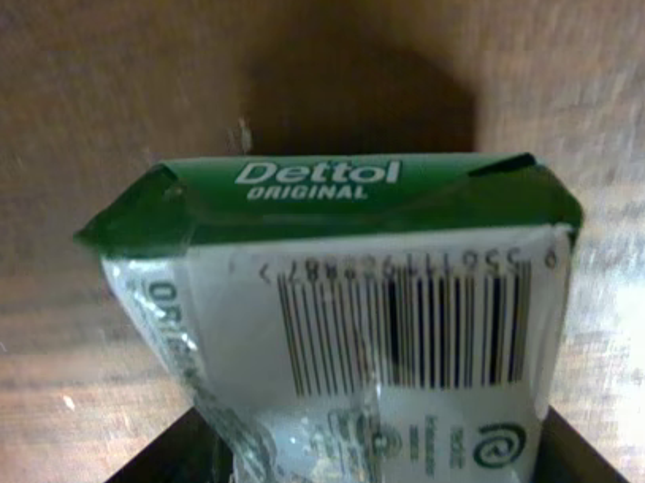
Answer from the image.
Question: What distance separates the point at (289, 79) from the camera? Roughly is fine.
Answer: The point at (289, 79) sits about 0.08 metres away.

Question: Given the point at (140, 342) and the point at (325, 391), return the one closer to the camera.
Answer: Looks like the point at (325, 391).

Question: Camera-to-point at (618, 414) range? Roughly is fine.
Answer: Depth: 0.09 metres.

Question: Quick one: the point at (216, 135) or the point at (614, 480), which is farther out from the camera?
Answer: My answer is the point at (216, 135).

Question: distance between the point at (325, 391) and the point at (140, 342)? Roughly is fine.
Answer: That's roughly 0.06 metres.

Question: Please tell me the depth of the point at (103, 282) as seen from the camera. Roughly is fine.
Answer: It's roughly 0.10 metres from the lens.

